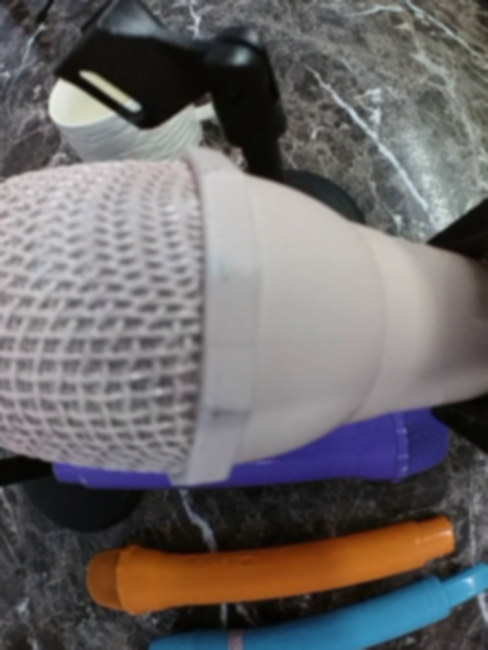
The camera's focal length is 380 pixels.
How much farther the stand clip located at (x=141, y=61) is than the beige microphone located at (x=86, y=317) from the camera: 5.6 cm.
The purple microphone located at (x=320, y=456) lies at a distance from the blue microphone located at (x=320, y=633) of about 11.8 cm.
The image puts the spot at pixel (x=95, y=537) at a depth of 24.0 cm.
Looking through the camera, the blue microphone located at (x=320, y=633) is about 17.3 cm away.
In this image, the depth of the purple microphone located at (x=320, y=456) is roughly 18.8 cm.
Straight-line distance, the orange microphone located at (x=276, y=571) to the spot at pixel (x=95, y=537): 14.2 cm.
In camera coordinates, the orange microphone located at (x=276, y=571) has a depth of 18.7 cm.
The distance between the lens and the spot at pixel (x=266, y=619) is 20.8 cm.
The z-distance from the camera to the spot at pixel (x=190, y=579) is 19.1 cm.
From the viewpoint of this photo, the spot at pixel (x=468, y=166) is 24.2 cm away.
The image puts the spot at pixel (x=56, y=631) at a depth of 22.9 cm.
